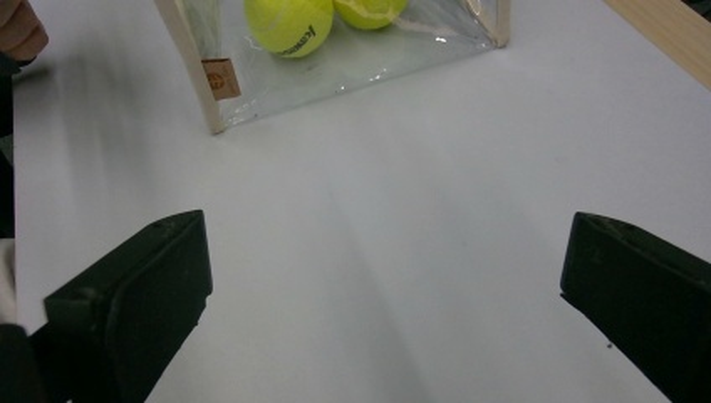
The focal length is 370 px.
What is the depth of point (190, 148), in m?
0.26
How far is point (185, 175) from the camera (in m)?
0.25
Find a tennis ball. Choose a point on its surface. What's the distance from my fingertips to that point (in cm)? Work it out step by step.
Where the fingertips would meet: at (383, 222), depth ≈ 11.2 cm
Tennis ball: at (289, 24), depth ≈ 26.3 cm
Forward = object depth − fingertip depth = 26.3 − 11.2 = 15.1 cm
Right of the fingertips ≈ -5.6 cm
Down from the fingertips ≈ -13.4 cm
Total distance = √(forward² + right² + down²) = √(15.1² + (-5.6)² + (-13.4)²) = 21.0 cm
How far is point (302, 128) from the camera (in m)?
0.27
